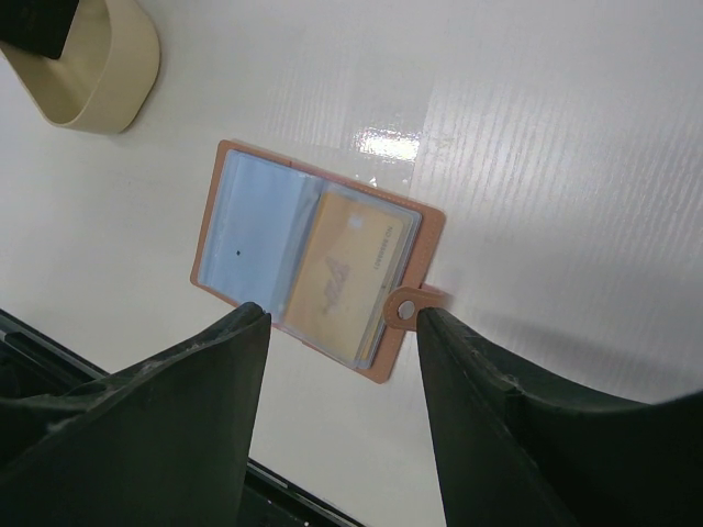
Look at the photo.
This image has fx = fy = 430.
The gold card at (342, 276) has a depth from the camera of 9.9 inches.
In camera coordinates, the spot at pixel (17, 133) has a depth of 15.9 inches.
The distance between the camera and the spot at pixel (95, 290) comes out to 14.3 inches.
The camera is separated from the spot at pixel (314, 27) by 10.1 inches.
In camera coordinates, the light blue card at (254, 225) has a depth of 10.9 inches.
